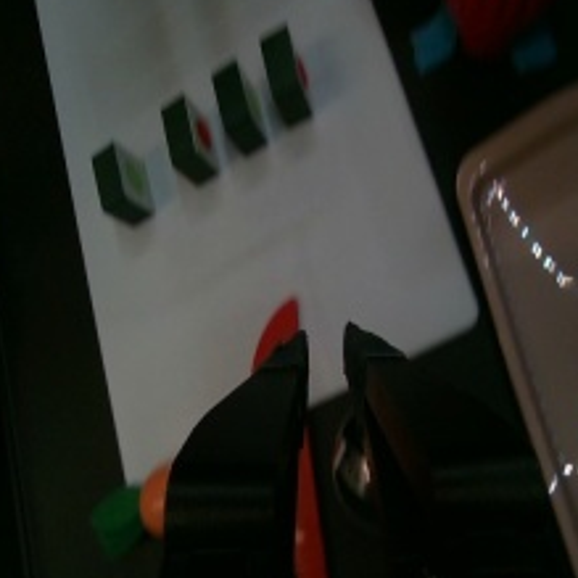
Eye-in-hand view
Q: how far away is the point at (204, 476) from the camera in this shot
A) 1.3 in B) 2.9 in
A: B)
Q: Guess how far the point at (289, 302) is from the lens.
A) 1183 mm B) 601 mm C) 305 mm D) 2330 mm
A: C)
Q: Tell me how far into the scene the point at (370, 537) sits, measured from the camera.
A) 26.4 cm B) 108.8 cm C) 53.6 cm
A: A)
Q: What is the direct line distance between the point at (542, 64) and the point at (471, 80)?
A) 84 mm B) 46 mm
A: B)
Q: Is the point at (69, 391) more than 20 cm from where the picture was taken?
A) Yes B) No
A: A)
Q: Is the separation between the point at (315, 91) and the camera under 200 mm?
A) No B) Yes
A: A)
